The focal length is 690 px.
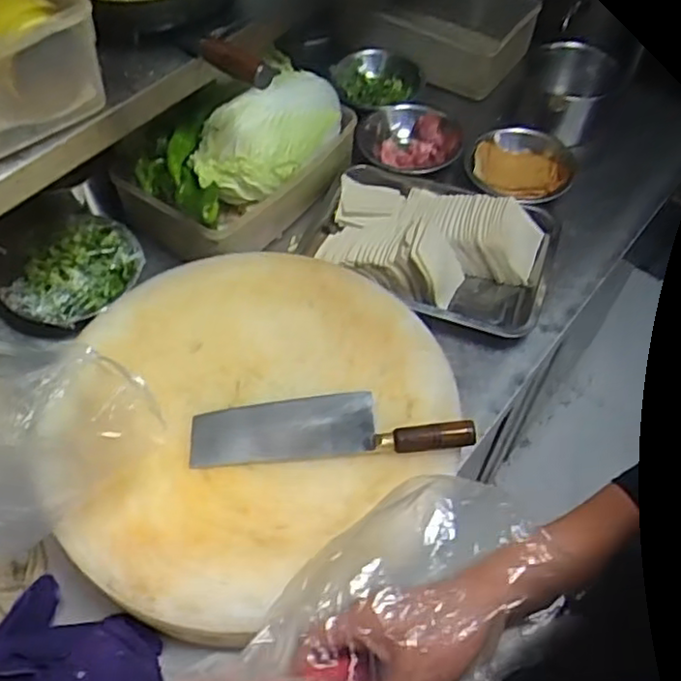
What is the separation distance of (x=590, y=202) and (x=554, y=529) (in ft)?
2.372

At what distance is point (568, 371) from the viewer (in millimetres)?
1812

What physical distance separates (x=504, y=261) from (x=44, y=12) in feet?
2.141

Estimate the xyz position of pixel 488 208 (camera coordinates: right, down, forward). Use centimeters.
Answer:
(22.7, -20.2, 105.4)

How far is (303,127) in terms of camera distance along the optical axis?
1012 millimetres

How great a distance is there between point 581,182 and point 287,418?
66.5 cm

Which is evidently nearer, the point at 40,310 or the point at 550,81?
the point at 40,310

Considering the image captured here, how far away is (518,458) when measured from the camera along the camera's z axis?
1.829 metres

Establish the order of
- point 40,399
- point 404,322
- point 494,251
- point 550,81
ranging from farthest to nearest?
point 550,81
point 494,251
point 404,322
point 40,399

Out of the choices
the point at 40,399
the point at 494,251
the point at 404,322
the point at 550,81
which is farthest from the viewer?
the point at 550,81

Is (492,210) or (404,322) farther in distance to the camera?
(492,210)

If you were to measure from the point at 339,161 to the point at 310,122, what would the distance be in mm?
105

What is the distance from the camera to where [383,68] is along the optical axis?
1.308m

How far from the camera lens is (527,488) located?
1810 mm

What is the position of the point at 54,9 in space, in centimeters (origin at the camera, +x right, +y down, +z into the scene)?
(-27.6, -32.0, 66.7)

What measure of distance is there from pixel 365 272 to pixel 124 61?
1.308ft

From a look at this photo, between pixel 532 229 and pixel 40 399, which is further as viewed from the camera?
pixel 532 229

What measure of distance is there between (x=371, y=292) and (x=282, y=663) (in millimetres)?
541

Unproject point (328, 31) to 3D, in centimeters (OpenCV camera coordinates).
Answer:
(-2.4, -62.1, 138.8)

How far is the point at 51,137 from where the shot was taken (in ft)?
2.468

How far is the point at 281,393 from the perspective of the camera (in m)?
0.797

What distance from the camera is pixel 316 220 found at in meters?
1.096

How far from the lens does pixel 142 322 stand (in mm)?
860
